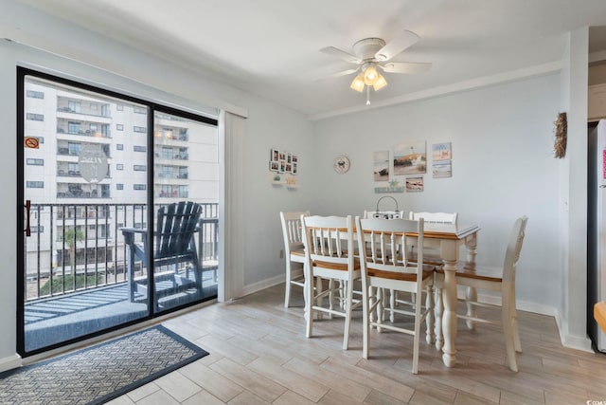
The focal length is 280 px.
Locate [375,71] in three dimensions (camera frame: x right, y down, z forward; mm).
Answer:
(615, -1109, 2385)

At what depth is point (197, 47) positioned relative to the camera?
8.32 feet

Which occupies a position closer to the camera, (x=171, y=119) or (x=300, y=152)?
(x=171, y=119)

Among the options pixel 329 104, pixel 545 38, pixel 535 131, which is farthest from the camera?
pixel 329 104

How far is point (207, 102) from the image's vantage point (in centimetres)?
298

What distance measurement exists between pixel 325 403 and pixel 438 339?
1.05 meters

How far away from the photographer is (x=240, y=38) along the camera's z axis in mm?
2387

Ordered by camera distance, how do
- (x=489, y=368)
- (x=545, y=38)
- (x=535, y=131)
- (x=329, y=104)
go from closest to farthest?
(x=489, y=368) < (x=545, y=38) < (x=535, y=131) < (x=329, y=104)

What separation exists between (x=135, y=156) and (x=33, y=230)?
37.3 inches

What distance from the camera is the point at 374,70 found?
2.39 meters

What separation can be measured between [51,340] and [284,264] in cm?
256

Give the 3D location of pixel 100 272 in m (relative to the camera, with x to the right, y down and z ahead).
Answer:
(-1.82, 0.63, 2.52)

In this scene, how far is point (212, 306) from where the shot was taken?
10.1 ft

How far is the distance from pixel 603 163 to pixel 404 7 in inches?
73.0

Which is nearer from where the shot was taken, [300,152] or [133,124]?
[133,124]

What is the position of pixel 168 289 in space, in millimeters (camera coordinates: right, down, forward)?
(-1403, 906, 2922)

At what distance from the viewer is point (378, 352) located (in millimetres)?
2131

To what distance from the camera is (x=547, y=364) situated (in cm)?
196

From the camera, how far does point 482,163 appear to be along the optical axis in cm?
320

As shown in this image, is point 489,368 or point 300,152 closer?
point 489,368

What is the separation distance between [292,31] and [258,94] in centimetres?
147

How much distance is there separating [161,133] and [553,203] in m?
4.01

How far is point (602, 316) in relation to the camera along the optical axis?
861 mm
